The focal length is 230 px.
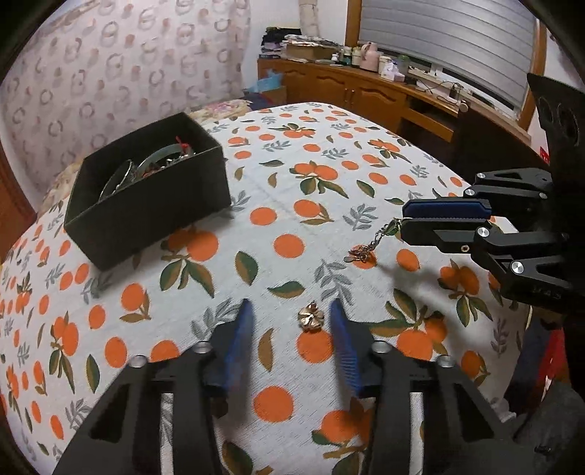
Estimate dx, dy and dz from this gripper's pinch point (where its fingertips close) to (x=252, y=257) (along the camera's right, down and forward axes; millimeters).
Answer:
(-27, -29, 23)

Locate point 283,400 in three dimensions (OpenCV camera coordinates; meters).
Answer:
(-0.005, 0.080, 0.099)

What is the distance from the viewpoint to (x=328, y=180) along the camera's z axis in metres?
0.212

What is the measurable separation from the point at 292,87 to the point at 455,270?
75.47 inches

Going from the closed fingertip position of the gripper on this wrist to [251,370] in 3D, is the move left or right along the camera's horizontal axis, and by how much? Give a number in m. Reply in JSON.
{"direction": "left", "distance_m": 0.022}

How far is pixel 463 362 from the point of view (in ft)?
0.350

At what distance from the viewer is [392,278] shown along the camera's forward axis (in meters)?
0.148

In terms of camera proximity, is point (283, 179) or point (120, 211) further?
point (283, 179)

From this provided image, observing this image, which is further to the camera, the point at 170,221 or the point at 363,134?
the point at 363,134

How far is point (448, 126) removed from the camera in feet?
2.754

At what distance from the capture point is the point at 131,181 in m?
0.165

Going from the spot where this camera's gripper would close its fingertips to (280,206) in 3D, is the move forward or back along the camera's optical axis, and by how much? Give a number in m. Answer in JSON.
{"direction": "forward", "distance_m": 0.055}

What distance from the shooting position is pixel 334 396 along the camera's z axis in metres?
0.101

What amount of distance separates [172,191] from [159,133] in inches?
4.74

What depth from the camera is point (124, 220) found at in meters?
0.124

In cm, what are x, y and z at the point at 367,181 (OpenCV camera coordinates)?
(7.7, -6.9, 21.6)

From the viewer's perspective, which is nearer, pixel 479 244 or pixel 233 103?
pixel 479 244

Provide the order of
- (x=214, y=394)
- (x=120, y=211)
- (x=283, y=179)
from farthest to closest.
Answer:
(x=283, y=179), (x=120, y=211), (x=214, y=394)

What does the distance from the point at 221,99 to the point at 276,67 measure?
0.586m

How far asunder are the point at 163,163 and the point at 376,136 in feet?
0.975

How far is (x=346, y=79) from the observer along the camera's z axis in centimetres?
113.4

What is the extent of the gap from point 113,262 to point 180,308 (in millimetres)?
76

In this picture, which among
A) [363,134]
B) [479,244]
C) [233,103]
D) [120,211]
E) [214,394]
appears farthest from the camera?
[233,103]

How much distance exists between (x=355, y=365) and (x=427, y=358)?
78mm

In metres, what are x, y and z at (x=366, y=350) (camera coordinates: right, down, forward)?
(0.029, 0.040, 0.079)

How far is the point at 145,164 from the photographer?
7.41 inches

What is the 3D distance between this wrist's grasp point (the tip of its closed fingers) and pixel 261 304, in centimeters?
1.8
